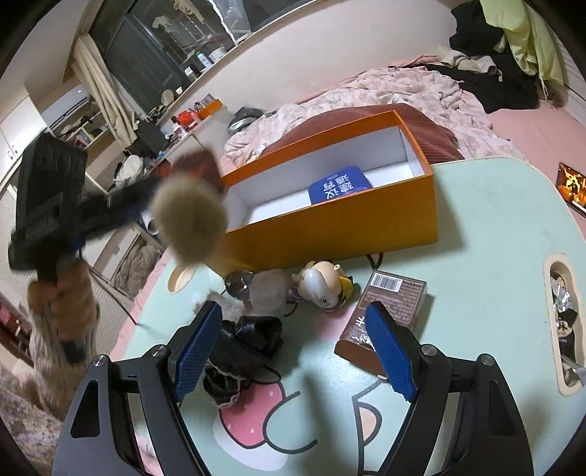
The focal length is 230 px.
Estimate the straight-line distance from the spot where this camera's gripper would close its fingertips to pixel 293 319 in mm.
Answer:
54

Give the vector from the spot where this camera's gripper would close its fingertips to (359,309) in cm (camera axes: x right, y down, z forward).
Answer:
(4.1, 0.3, 0.1)

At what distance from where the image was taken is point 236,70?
107.4 centimetres

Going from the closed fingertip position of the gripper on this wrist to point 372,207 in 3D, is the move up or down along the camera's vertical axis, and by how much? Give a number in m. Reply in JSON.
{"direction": "up", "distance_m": 0.060}

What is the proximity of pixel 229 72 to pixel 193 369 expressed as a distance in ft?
5.191

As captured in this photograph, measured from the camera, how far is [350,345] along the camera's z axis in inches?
4.66

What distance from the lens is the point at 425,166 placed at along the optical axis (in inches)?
4.66

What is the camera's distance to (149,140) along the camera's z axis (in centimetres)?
149.1

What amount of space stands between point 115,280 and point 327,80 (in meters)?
2.046

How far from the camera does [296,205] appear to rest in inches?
10.89

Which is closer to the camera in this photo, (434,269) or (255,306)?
(434,269)

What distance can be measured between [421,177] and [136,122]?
215.2 centimetres

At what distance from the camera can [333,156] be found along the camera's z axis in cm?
24.3

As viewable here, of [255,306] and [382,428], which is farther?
[255,306]

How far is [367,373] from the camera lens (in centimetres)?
12.0

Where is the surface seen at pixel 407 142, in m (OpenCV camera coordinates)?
(0.115, -0.102, 0.185)

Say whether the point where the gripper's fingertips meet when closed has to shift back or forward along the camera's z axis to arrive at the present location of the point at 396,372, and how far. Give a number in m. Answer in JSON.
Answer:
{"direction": "back", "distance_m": 0.059}

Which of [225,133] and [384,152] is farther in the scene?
[225,133]

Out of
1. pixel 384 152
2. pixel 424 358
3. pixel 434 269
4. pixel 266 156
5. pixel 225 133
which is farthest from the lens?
pixel 225 133

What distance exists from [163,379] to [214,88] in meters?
1.672

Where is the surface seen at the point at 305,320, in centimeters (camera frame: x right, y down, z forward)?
(1.1, 5.9, 17.2)

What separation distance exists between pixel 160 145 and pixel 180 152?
567 millimetres

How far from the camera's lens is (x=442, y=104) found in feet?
1.466

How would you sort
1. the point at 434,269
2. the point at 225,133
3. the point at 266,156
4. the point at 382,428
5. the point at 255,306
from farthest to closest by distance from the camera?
the point at 225,133 > the point at 266,156 > the point at 255,306 > the point at 434,269 > the point at 382,428

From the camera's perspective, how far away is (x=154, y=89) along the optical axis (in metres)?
1.364

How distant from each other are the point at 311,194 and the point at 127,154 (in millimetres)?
2188

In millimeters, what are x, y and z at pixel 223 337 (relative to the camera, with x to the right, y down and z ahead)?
(-46, 62, 138)
